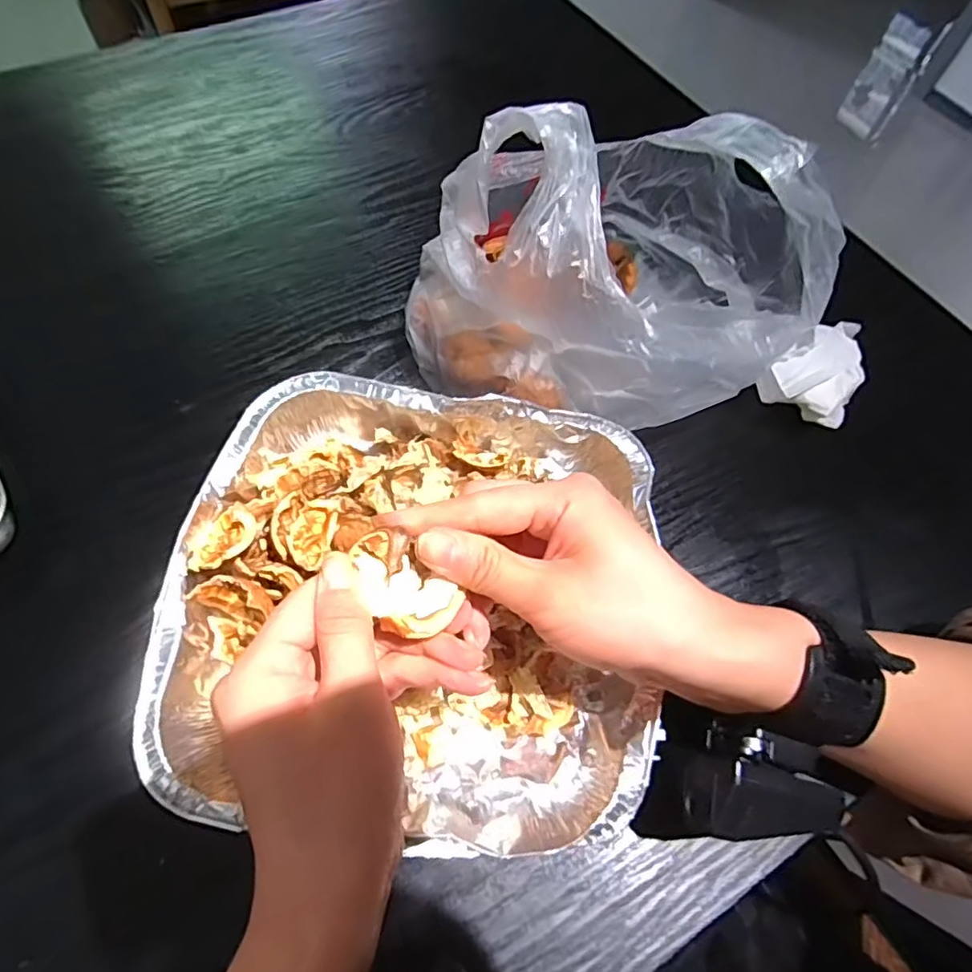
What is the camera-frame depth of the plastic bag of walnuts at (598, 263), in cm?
32.2
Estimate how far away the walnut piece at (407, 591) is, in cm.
22.5
